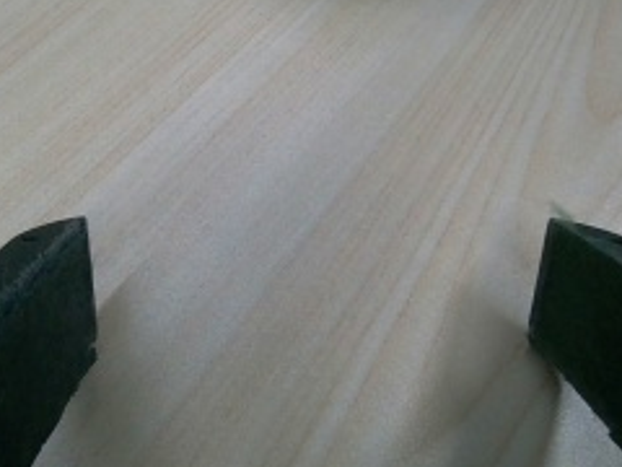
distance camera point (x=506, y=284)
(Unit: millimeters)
110 millimeters
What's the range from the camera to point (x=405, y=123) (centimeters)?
12.6 centimeters
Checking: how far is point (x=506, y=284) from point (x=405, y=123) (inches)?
1.6 inches
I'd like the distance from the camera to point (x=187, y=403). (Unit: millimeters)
96 millimeters
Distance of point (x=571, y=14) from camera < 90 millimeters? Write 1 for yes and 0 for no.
0
